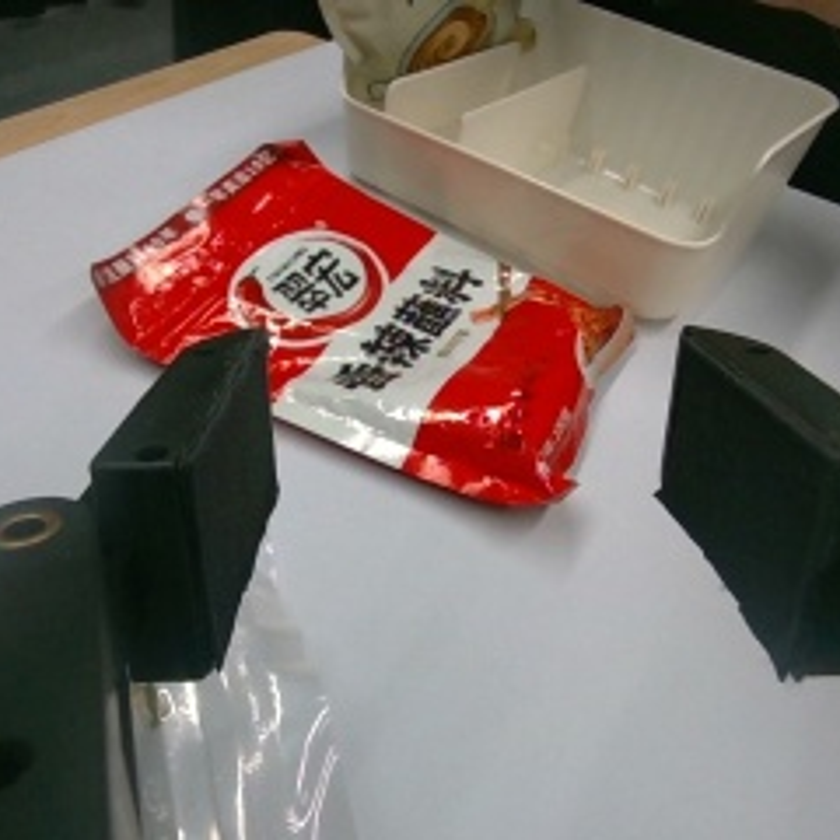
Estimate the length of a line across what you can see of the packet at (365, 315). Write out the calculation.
True size ≈ 20.9 cm
Endpoints: (166, 224), (586, 417)
Size in the image = √((586 - 166)² + (417 - 224)²) = 462 px
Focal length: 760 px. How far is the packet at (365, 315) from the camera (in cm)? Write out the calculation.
Distance from the camera = focal length · true size / size in the image = 760 · 20.9 / 462 = 34.4 cm
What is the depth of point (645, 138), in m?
0.451
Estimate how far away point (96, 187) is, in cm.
40.8
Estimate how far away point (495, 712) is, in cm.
22.9
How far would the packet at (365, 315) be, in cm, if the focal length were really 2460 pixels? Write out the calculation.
Distance from the camera = focal length · true size / size in the image = 2460 · 20.9 / 462 = 111.3 cm
